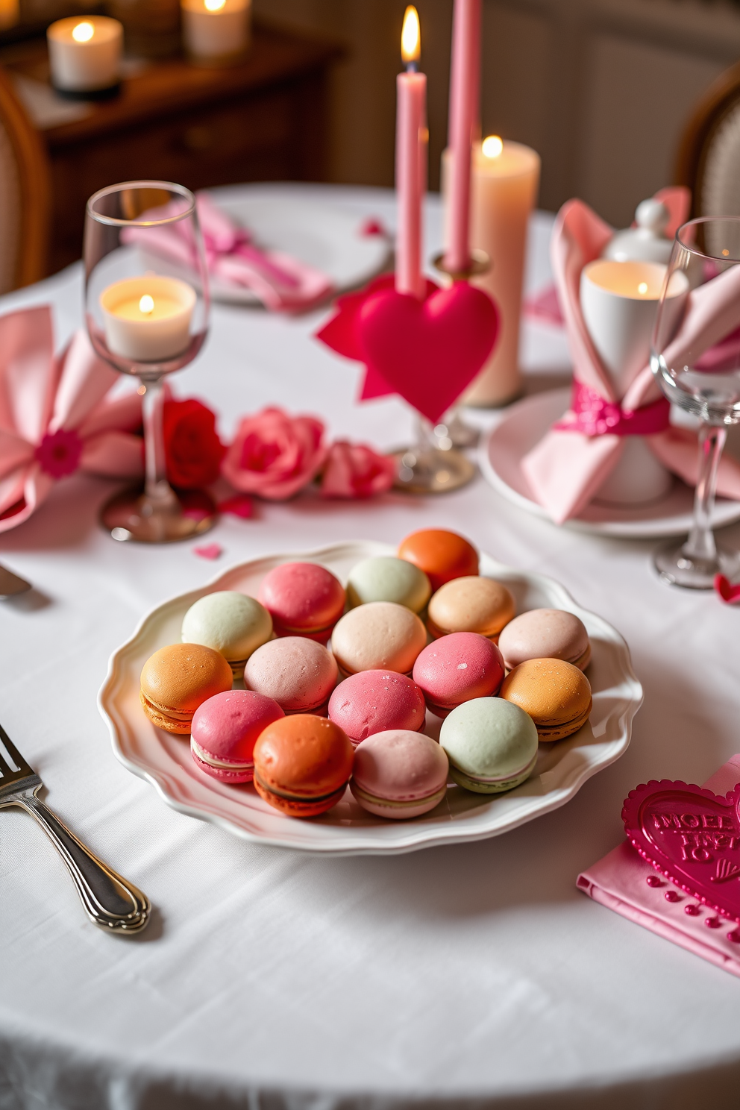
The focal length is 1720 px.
Question: depth check: the white teacup beyond the white scalloped platter?
Answer: yes

Question: Any idea how far the wine glass at <147, 331> is from the white scalloped platter at <350, 817>?
Answer: ~31.9 cm

Question: What's the z-distance of the wine glass at <147, 331> from the camera?
Answer: 96.6 cm.

Question: What's the distance to the surface at <532, 939> from the camera position?
Answer: About 77.7 cm from the camera.

Question: Hey, which is nearer the camera, the pillar candle in background at <503, 249> or the surface at <143, 713>?
Answer: That would be the surface at <143, 713>.

Question: Need depth of the surface at <86, 951> from the camera.
Answer: About 77.2 cm.

